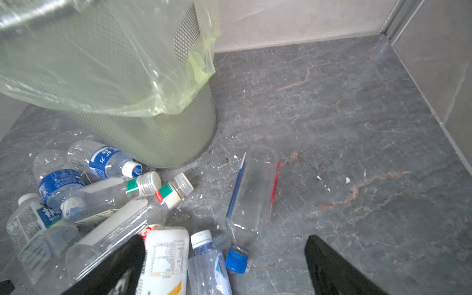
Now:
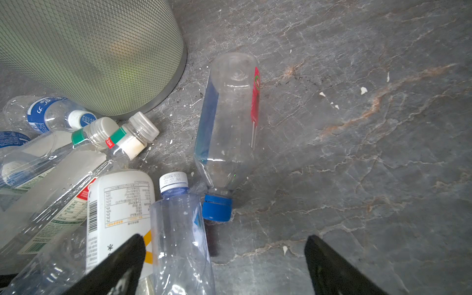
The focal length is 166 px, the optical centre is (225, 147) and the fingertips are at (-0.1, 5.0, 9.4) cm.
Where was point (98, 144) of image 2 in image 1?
[145, 193]
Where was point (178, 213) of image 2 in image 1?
[204, 269]
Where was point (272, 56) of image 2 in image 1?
[283, 139]
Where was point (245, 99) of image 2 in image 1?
[267, 184]
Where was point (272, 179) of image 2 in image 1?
[280, 240]
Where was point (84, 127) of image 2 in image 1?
[136, 177]
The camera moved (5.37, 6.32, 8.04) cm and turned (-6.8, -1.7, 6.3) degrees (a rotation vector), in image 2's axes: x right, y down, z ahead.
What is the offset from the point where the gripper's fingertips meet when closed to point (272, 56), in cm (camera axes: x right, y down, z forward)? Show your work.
Same point in image 1: (283, 139)
Lens distortion: small, but non-square pixels can throw off triangulation
Depth by eye ≈ 26.1 cm
Right of the camera ≈ 7.5 cm
Down from the camera ≈ -13.4 cm
From the fingertips = (right, down, depth) - fingertips = (7.5, -13.4, 26.1) - (-0.1, 5.0, 9.4) = (7.6, -18.4, 16.7) cm
Between the fingers? no
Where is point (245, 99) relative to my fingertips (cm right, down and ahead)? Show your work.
Same point in image 1: (267, 184)
Lens distortion: small, but non-square pixels can throw off triangulation
Depth by eye ≈ 17.9 cm
Right of the camera ≈ 2.2 cm
Down from the camera ≈ -4.8 cm
From the fingertips = (right, down, depth) - fingertips = (2.2, -4.8, 17.9) - (-0.1, 5.0, 9.4) = (2.3, -9.8, 8.5) cm
Between the fingers? no
